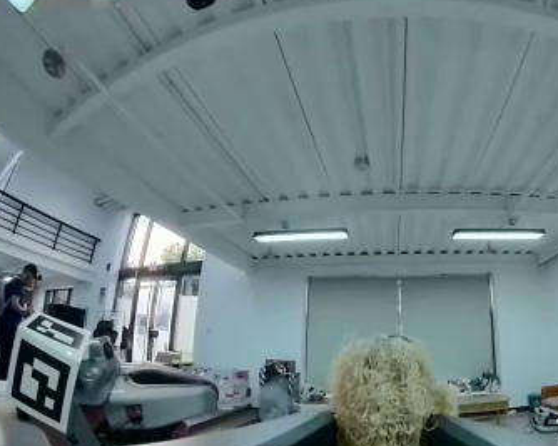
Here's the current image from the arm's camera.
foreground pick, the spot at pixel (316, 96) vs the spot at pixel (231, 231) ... the spot at pixel (316, 96)
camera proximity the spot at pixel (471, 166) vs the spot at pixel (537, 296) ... the spot at pixel (471, 166)
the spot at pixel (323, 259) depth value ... 464 cm
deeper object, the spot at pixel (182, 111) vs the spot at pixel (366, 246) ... the spot at pixel (366, 246)
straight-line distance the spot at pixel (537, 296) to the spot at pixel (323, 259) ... 403 cm
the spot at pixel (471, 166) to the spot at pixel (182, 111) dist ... 243 cm
